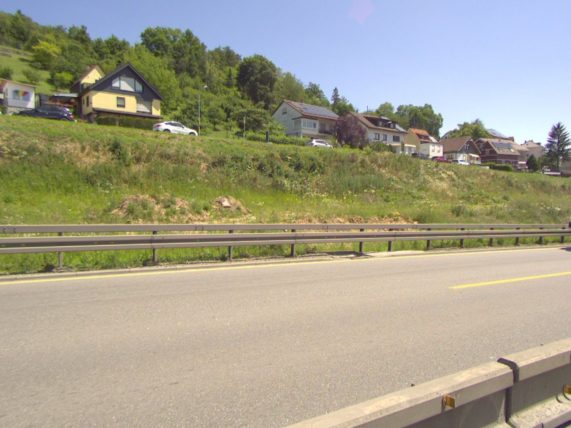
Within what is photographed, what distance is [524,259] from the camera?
12.1 m

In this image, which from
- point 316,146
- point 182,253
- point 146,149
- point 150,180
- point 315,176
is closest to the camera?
point 182,253

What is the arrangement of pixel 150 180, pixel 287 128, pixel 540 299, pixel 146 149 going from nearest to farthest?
pixel 540 299
pixel 150 180
pixel 146 149
pixel 287 128

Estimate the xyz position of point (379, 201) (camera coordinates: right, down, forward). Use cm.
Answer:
(714, -97, 3081)

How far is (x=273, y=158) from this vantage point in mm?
35759

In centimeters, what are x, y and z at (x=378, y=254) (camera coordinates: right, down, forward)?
(275, 116, 1206)

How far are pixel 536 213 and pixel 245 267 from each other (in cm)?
3007

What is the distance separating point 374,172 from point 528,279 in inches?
1214

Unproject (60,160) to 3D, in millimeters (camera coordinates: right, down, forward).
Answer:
(-13932, -3150, 24097)

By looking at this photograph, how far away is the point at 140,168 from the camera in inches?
1038

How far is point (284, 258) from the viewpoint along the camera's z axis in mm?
10355

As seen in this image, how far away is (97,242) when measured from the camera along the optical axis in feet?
27.6

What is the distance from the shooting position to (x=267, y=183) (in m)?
31.6

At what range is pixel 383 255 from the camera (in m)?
11.7

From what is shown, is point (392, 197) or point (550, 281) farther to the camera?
point (392, 197)

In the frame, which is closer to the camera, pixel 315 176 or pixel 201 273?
pixel 201 273

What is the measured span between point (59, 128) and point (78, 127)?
1580 millimetres

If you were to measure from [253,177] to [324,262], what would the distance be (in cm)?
2147

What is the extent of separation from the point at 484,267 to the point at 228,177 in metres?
21.6

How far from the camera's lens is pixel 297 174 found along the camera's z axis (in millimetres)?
35320

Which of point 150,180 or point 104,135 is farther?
point 104,135

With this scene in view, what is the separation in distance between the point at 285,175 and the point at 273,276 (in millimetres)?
25929

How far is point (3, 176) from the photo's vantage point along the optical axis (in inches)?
838
